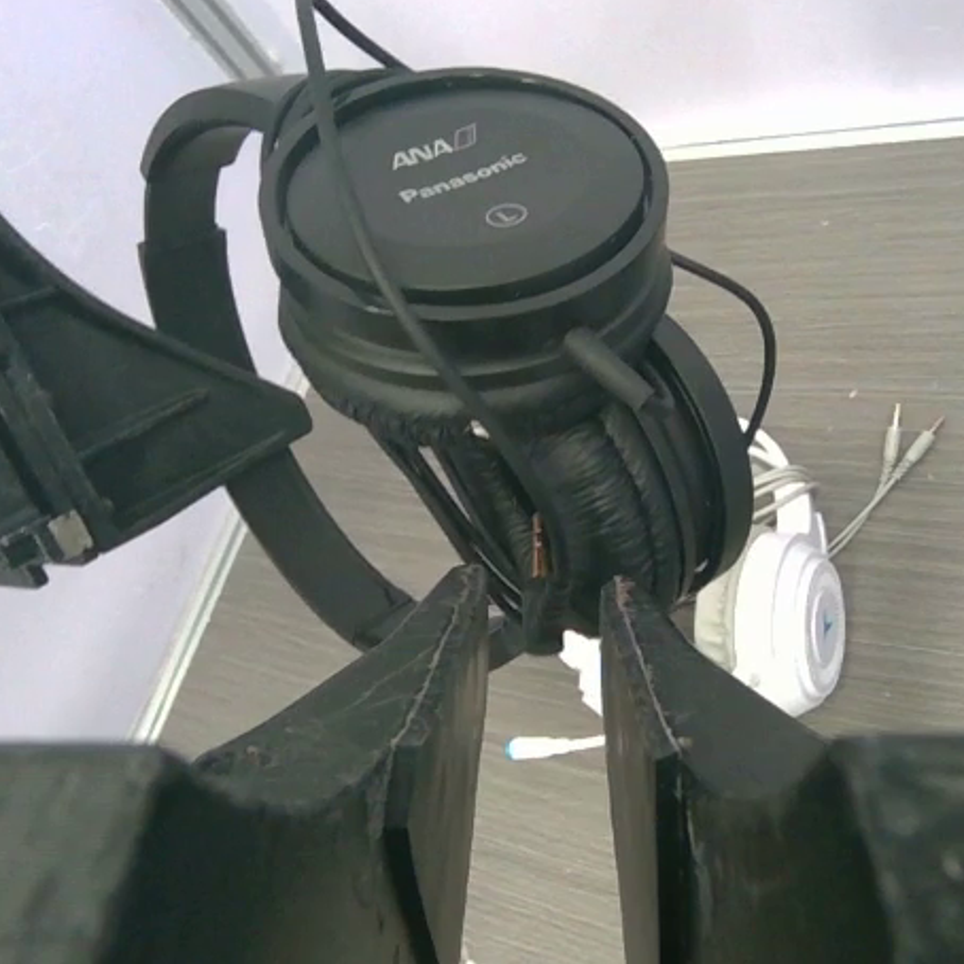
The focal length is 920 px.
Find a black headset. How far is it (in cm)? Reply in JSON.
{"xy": [466, 187], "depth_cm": 14.8}
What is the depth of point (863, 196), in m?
0.651
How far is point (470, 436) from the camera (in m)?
0.150
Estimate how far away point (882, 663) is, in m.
0.507
